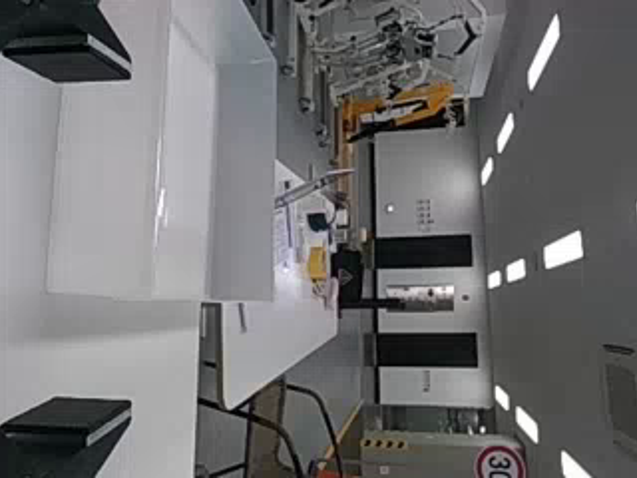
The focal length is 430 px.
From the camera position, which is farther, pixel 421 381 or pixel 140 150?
pixel 421 381

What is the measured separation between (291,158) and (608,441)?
3.74 metres

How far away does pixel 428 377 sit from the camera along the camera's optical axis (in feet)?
27.56

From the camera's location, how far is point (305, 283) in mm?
1467

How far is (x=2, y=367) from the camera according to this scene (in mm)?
294

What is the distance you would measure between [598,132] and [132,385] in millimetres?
4334

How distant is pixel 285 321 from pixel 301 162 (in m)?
3.13

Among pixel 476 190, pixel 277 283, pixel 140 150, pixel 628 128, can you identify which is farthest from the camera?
pixel 476 190

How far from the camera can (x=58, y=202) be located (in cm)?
32.9

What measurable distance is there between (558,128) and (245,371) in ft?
15.80

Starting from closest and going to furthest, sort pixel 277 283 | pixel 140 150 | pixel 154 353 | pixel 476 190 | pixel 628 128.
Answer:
pixel 140 150
pixel 154 353
pixel 277 283
pixel 628 128
pixel 476 190

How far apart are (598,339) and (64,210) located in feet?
14.80

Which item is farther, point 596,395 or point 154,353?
point 596,395

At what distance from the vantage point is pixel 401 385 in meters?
8.48

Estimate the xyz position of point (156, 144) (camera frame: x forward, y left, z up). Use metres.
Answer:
(0.314, 0.115, 0.068)

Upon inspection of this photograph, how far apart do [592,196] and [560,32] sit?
191.8 cm

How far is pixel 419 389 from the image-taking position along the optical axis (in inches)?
331.48

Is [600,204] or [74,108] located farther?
[600,204]

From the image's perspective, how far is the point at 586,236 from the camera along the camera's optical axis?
13.074ft

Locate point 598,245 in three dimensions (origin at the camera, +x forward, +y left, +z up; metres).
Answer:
(3.736, -2.515, -0.063)

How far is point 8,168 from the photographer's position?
0.983ft

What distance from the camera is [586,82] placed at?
12.723ft

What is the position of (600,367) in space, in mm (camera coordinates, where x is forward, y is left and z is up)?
(3769, -2558, -1168)
